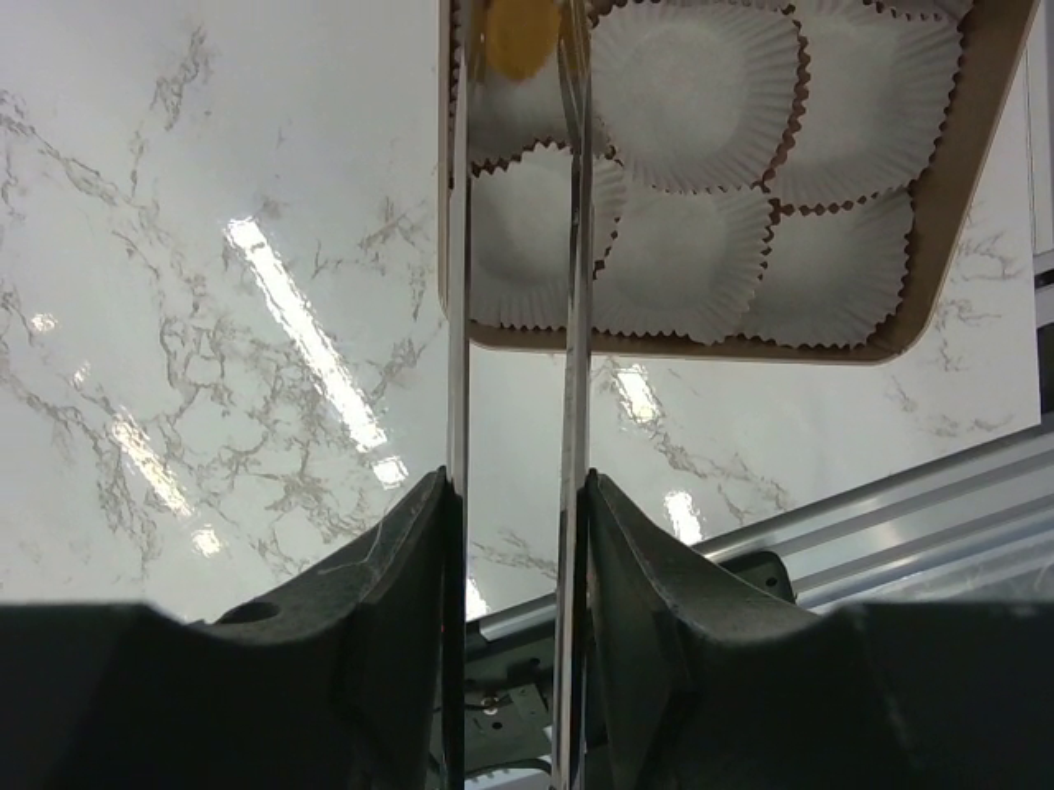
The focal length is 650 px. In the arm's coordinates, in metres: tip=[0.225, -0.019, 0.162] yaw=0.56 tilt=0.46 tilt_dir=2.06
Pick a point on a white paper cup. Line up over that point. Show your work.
White paper cup: pixel (532, 231)
Where the gripper would land: (508, 344)
Gap right in the picture ~ 0.011 m
Gap up in the picture ~ 0.037 m
Picture right, in the arm's axes = (cos(yaw), sin(yaw)) = (cos(0.56), sin(0.56)) = (0.847, 0.531)
Picture up, in the arm's axes = (-sin(yaw), cos(yaw)) = (-0.531, 0.847)
Move = gap right * picture right + gap up * picture up = 0.011 * (0.847, 0.531) + 0.037 * (-0.531, 0.847) = (-0.010, 0.037) m
Goal = tip + move = (0.225, -0.019) + (-0.010, 0.037) = (0.215, 0.018) m
Length of the move = sqrt((-0.010)**2 + 0.037**2) = 0.038 m
Lined up to begin with (within 0.02 m)? 0.038 >= 0.02, so no
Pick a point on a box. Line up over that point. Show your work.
Box: pixel (931, 297)
Where the gripper would land: (508, 344)
Gap right in the picture ~ 0.157 m
Gap up in the picture ~ 0.017 m
Picture right, in the arm's axes = (cos(yaw), sin(yaw)) = (cos(0.56), sin(0.56)) = (0.847, 0.531)
Picture up, in the arm's axes = (-sin(yaw), cos(yaw)) = (-0.531, 0.847)
Move = gap right * picture right + gap up * picture up = 0.157 * (0.847, 0.531) + 0.017 * (-0.531, 0.847) = (0.124, 0.098) m
Goal = tip + move = (0.225, -0.019) + (0.124, 0.098) = (0.349, 0.079) m
Length of the move = sqrt(0.124**2 + 0.098**2) = 0.158 m
Lined up to begin with (within 0.02 m)? 0.158 >= 0.02, so no
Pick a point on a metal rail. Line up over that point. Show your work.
Metal rail: pixel (858, 545)
Where the gripper would land: (508, 344)
Gap right in the picture ~ 0.193 m
Gap up in the picture ~ -0.140 m
Picture right, in the arm's axes = (cos(yaw), sin(yaw)) = (cos(0.56), sin(0.56)) = (0.847, 0.531)
Picture up, in the arm's axes = (-sin(yaw), cos(yaw)) = (-0.531, 0.847)
Move = gap right * picture right + gap up * picture up = 0.193 * (0.847, 0.531) + (-0.140) * (-0.531, 0.847) = (0.238, -0.016) m
Goal = tip + move = (0.225, -0.019) + (0.238, -0.016) = (0.463, -0.035) m
Length of the move = sqrt(0.238**2 + (-0.016)**2) = 0.239 m
Lined up to begin with (within 0.02 m)? 0.239 >= 0.02, so no
